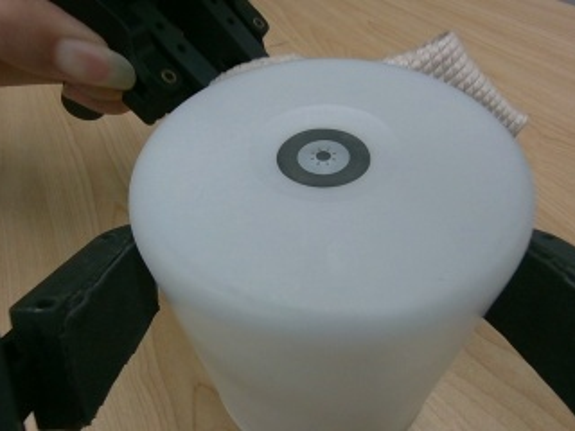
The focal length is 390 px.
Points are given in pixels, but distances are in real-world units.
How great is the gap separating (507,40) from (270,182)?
383 millimetres

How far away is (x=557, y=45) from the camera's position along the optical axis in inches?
13.41

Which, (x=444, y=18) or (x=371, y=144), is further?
(x=444, y=18)

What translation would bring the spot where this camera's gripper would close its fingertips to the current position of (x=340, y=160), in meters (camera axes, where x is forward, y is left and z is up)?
(-0.043, -0.001, 0.016)

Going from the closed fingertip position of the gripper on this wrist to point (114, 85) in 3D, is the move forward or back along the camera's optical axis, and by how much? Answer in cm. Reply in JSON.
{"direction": "forward", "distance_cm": 2.1}

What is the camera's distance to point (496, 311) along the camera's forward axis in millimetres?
86

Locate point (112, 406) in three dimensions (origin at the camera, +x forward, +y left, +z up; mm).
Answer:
(165, 74, -81)

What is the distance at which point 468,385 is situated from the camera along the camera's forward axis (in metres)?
0.162

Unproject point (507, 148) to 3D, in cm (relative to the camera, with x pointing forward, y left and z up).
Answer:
(7.0, -4.0, 1.2)

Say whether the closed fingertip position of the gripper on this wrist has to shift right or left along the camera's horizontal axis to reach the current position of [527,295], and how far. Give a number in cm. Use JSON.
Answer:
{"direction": "right", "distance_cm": 3.9}

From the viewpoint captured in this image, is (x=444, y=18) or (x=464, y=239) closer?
(x=464, y=239)

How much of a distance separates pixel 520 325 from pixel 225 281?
0.208ft

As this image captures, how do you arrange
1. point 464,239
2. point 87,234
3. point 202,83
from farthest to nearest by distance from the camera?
point 87,234
point 202,83
point 464,239

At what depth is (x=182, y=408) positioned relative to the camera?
16.3 cm

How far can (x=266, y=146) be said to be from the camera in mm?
73

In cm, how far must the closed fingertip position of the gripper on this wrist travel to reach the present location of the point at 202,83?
6.9

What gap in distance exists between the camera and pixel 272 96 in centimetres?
8.2

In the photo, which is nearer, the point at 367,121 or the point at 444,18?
the point at 367,121

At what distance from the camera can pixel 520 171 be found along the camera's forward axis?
67 millimetres

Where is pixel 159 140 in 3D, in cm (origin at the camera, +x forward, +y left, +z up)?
(7.6, 2.5, 1.4)

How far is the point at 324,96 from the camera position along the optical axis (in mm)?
81

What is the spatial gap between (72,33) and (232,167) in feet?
0.308

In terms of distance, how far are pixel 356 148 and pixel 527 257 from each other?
4.0cm

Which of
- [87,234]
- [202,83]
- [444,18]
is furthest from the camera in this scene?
[444,18]

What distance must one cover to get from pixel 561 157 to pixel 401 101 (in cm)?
22.7

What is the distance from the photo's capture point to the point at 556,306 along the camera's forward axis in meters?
0.072

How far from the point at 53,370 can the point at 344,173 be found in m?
0.058
